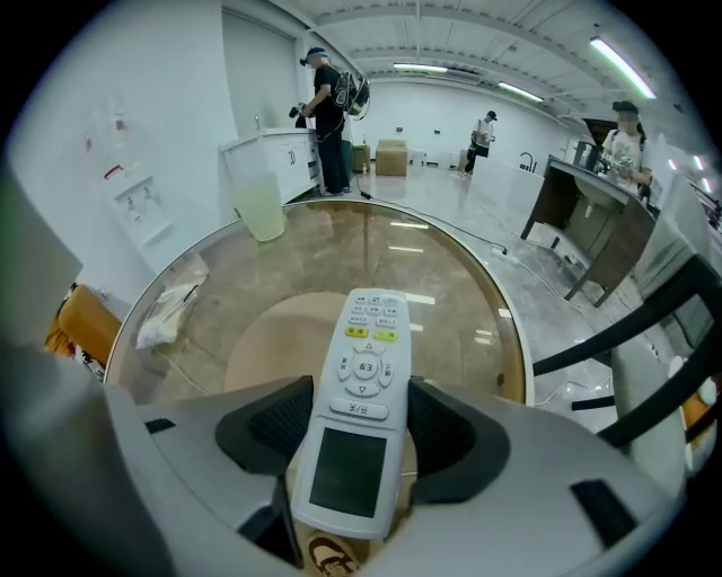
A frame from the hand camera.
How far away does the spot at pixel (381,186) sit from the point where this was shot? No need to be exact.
It's 7 feet away.
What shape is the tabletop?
Round
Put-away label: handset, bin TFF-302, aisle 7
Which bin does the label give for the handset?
The label gives bin TFF-302.
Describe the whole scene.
In the foreground, dark gripper fingers hold a white remote over a brownish glass table, which also has a translucent cup and a plastic packet on it. Behind it is a white-walled room with a shiny floor, cabinets, a sink unit and cardboard boxes. Three people wearing caps or headgear stand around the room under bright ceiling lights.
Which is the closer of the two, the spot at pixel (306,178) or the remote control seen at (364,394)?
Closer: the remote control seen at (364,394)
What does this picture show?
A gripper holds a white remote control over a round glass table in a large, bright room where a few people are standing in the background.
